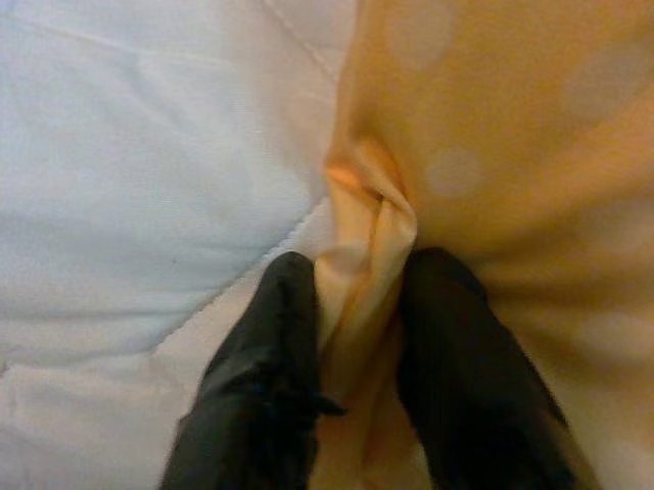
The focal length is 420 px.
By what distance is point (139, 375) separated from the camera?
10.4 centimetres

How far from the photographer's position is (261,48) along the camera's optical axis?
9.4 centimetres

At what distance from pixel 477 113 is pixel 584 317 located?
0.045 m

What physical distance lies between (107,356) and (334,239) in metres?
0.066

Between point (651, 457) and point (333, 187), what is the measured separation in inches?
3.04

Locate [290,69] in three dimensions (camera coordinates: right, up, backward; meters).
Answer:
(-0.008, 0.039, -0.094)

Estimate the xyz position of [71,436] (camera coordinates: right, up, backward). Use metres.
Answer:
(-0.065, -0.050, -0.106)

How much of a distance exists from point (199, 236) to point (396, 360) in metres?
0.053

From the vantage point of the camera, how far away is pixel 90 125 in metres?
0.096

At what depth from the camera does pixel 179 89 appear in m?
0.095

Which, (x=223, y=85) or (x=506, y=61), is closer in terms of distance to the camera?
(x=506, y=61)

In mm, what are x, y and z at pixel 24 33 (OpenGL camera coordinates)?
(-68, 47, -93)

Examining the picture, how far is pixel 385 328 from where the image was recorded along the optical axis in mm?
82

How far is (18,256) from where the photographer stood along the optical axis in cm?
9.6

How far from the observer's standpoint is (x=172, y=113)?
9.5cm

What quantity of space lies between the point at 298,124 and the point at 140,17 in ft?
0.142

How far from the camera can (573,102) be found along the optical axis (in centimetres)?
6.8

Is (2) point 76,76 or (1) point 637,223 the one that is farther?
(2) point 76,76

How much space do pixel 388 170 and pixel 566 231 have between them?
0.034 metres

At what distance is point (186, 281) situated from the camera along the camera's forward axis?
10.1 centimetres

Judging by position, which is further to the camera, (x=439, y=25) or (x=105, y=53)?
(x=105, y=53)
